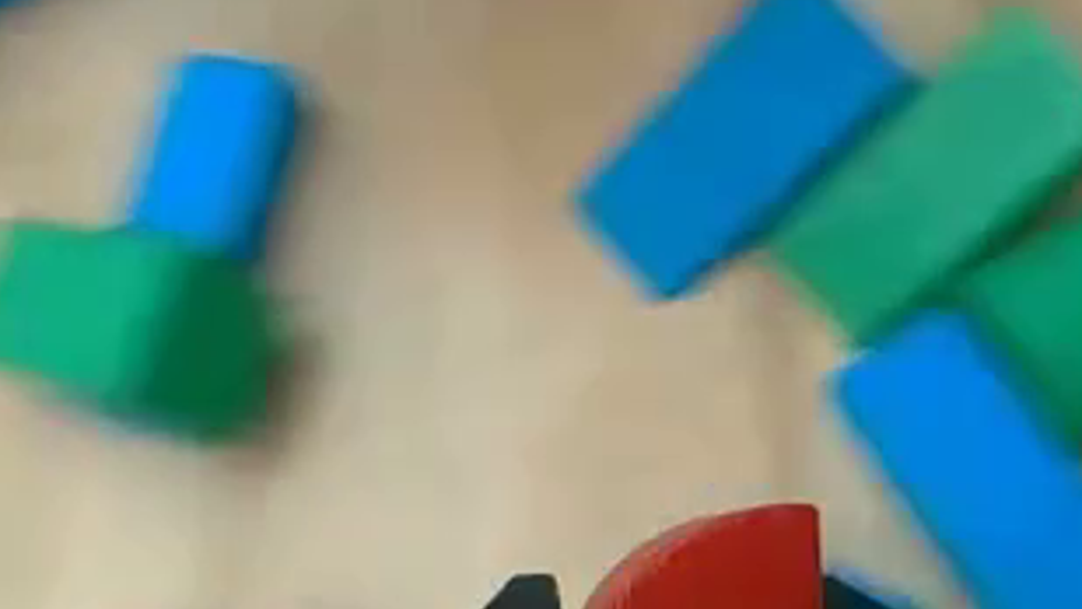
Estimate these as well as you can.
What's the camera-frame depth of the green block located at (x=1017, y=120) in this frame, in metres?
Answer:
0.194
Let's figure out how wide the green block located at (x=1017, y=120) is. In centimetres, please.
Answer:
2.9
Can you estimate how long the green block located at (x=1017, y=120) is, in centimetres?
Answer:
5.8
